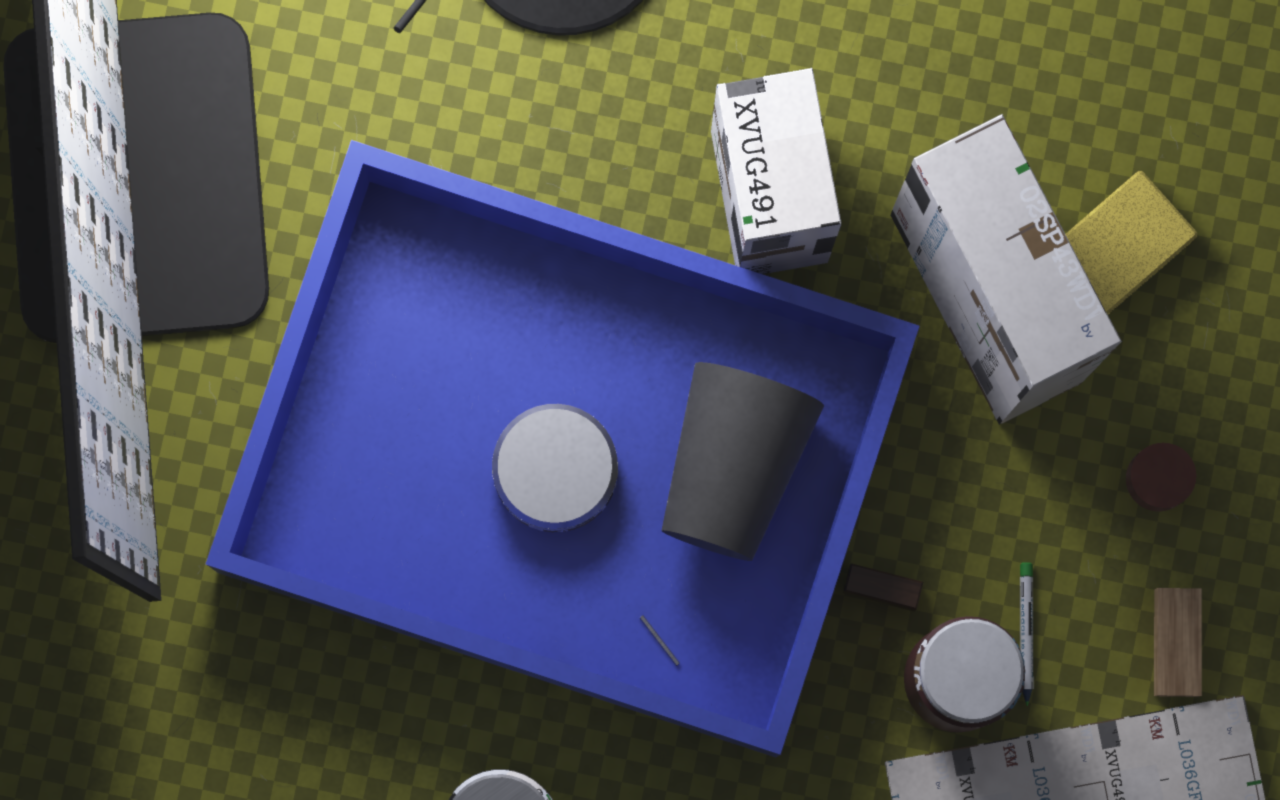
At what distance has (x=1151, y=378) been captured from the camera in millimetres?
2680

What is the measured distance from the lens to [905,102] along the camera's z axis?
2702 millimetres

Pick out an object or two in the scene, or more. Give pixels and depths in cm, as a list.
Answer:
- cup (735, 458): 258.4 cm
- can (555, 467): 263.3 cm

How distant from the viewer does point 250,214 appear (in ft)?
8.79

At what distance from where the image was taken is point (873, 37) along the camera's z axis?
2.71 m

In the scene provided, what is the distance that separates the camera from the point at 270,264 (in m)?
2.69

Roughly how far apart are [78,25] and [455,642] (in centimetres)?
48.6

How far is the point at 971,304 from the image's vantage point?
8.322 feet

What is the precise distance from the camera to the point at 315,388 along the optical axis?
2673mm

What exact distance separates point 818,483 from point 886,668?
13.4 centimetres

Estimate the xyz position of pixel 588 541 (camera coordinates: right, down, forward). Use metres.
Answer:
(-0.035, 0.096, 2.662)

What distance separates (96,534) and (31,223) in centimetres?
47.0

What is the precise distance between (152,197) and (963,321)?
22.12 inches

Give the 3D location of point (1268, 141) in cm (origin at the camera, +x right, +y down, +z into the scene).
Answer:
(43.4, -17.9, 270.0)

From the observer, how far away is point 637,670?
2.65m
